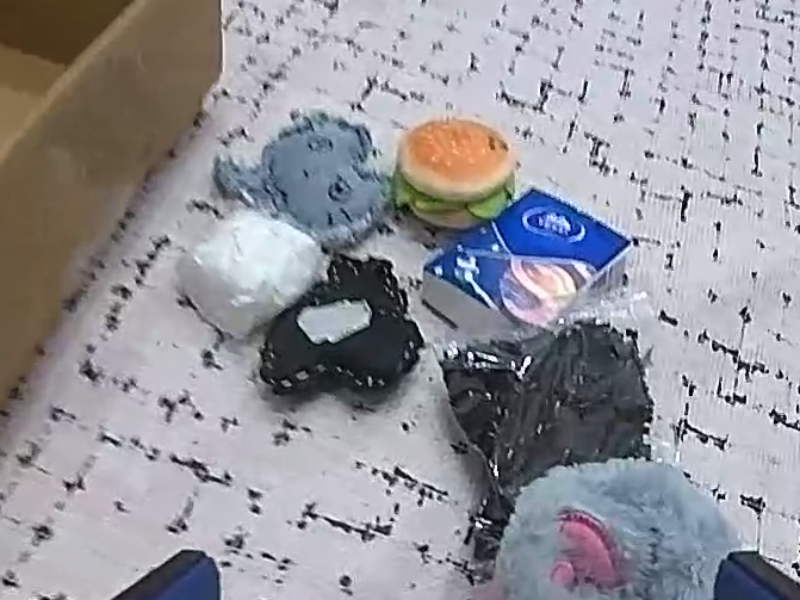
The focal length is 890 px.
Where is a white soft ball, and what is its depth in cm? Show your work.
Pixel: (247, 273)
Edges: (199, 316), (294, 225)
Size in the image = sqrt((294 - 199)^2 + (316 - 225)^2) = 132 px
Physical size ≈ 4.7 cm
Distance = focal length * physical size / size in the image = 890 * 4.7 / 132 = 31.7 cm
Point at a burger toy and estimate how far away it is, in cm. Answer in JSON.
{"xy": [453, 172], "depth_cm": 33.9}
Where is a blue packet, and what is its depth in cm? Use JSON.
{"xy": [527, 267], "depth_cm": 32.8}
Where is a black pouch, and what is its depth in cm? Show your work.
Pixel: (342, 345)
Edges: (269, 322), (420, 333)
Size in the image = sqrt((420 - 269)^2 + (333 - 322)^2) = 151 px
Physical size ≈ 5.4 cm
Distance = focal length * physical size / size in the image = 890 * 5.4 / 151 = 31.8 cm
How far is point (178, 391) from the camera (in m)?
0.30
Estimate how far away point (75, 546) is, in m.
0.26
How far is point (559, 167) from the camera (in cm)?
40.4
